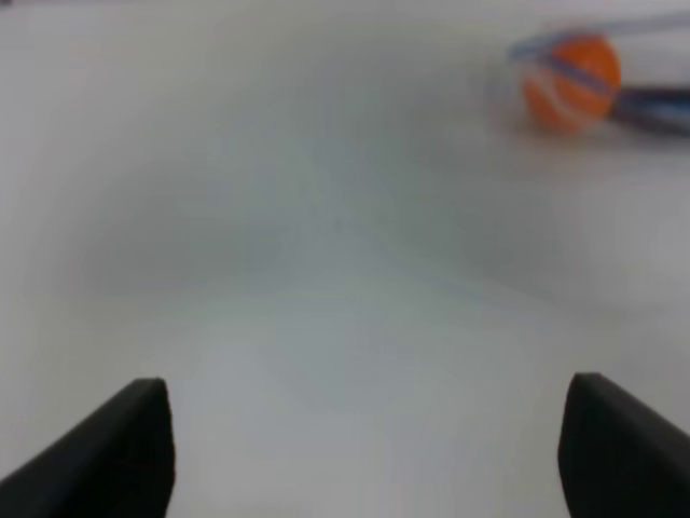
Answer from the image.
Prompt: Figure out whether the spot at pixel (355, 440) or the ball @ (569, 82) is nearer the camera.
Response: spot at pixel (355, 440)

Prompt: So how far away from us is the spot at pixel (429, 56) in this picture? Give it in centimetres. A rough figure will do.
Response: 62

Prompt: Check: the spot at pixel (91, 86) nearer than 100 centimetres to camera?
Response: yes

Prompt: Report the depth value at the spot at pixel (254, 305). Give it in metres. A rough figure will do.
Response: 0.49

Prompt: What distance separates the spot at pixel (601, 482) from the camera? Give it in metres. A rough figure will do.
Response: 0.11

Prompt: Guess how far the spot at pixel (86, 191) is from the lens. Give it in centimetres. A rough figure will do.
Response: 55

